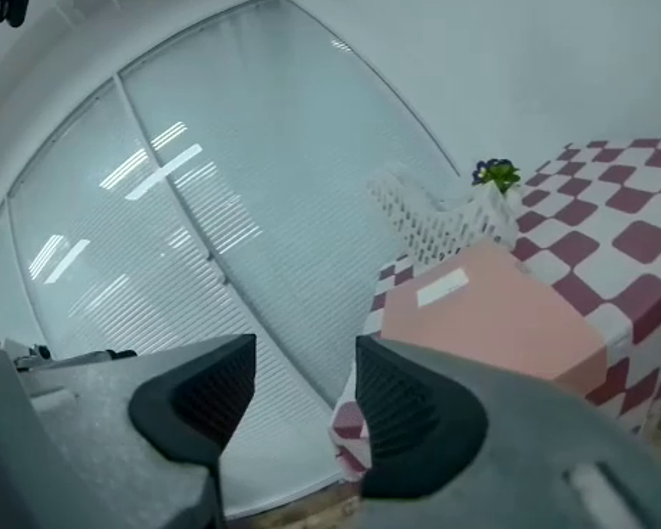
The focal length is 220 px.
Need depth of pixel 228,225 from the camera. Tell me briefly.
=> Maybe 74.4 cm.
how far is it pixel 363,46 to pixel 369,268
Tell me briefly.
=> approx 110.6 cm
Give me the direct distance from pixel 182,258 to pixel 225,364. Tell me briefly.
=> They're about 80.3 cm apart.
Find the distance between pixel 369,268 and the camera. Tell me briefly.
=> Pixel 369,268 sits about 85.6 cm away.
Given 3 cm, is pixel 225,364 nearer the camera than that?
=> nope
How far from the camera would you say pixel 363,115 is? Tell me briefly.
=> I'd estimate 81.4 cm.
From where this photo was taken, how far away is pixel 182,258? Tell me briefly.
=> 69.8 cm.
